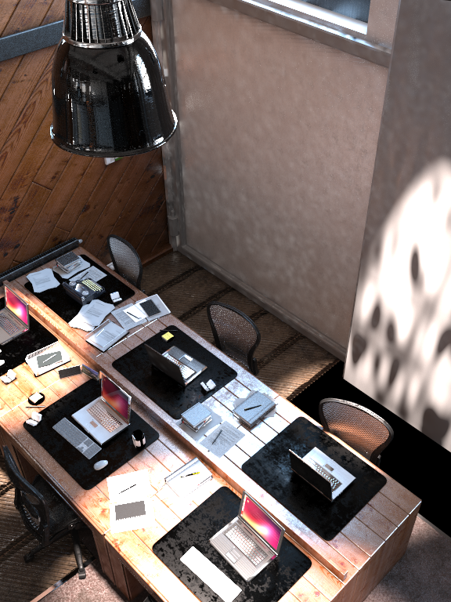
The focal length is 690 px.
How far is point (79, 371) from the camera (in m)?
5.638
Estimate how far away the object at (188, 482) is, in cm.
492.8
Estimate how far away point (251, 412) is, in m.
5.433
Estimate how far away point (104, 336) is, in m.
5.990
